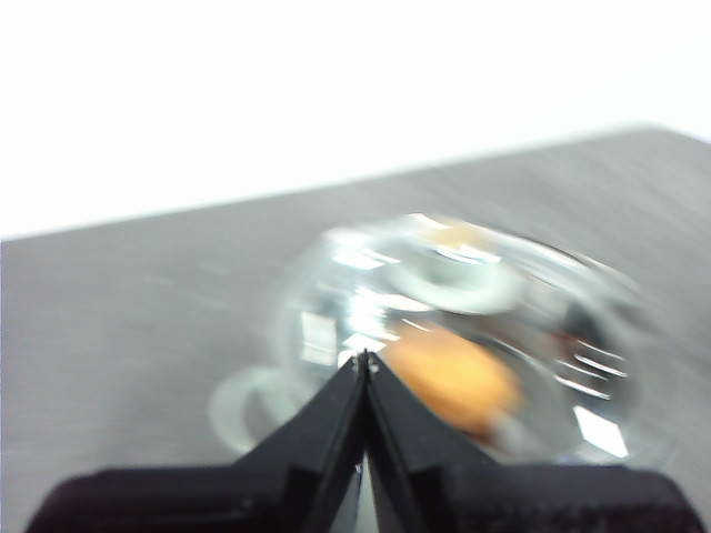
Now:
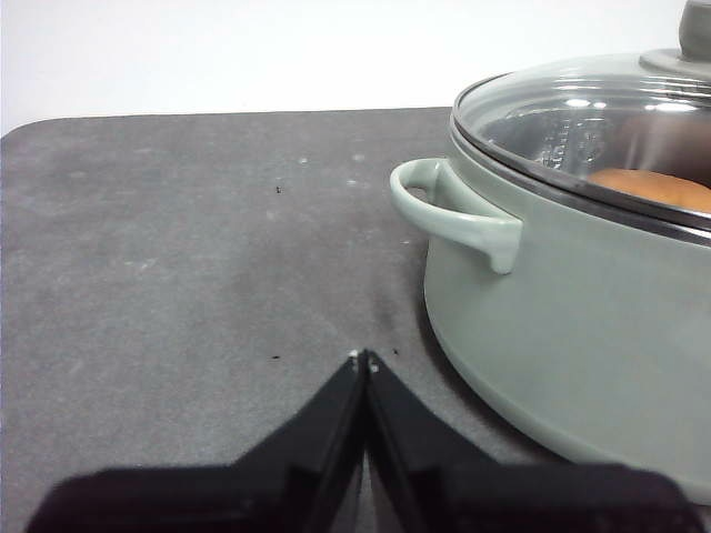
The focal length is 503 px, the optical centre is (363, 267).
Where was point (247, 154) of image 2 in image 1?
[99, 281]
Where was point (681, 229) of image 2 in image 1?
hidden
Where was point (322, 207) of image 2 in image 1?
[180, 339]
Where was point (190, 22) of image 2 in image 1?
[17, 146]
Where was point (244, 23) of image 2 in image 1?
[76, 139]
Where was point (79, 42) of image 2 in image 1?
out of view
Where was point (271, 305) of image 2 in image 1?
hidden
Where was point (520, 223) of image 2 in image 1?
hidden
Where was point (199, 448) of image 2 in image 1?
out of view
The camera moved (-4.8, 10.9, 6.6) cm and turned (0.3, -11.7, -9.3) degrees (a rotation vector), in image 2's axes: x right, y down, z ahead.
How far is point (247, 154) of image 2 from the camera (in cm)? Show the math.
Same point in image 1: (99, 281)
Lens distortion: small
Without the rotation = (99, 281) rotated by (-0.3, 11.7, 9.3) degrees = (219, 251)
Disparity in y = 251 - 154 = 97 px
Pixels from centre = 251 - 267 = -16 px
Depth = (focal length * move down - pixels from centre * move ahead) / disparity = (503 * 10.9 - (-16) * 6.6) / 97 = (5482.7 - (-105.6)) / 97 = 5588.3 / 97 = 57.6 cm
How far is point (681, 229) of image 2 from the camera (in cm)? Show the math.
Same point in image 1: hidden, so can't triangulate
Depth ~ 15.8 cm
